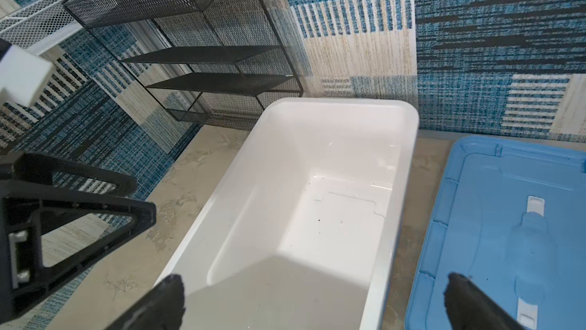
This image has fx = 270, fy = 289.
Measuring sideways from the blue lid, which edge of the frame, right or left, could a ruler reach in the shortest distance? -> right
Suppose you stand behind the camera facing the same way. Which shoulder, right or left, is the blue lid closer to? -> right
